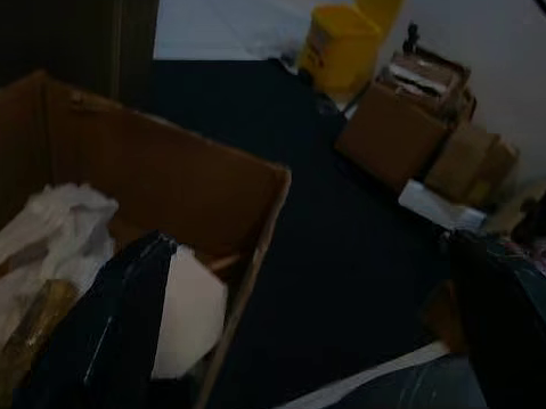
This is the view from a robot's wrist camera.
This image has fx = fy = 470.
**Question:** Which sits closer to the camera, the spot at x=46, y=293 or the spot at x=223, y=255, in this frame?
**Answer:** spot at x=46, y=293

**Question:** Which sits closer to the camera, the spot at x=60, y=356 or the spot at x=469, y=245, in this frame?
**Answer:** spot at x=60, y=356

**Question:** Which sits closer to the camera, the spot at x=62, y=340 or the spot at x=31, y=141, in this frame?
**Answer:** spot at x=62, y=340

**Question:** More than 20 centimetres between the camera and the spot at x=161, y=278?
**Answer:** no

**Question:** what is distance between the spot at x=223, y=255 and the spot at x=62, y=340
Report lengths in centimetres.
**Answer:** 53.1

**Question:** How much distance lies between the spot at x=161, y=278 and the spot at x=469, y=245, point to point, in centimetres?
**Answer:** 6.7

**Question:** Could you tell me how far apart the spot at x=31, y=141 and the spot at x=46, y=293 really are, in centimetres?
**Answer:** 26.0

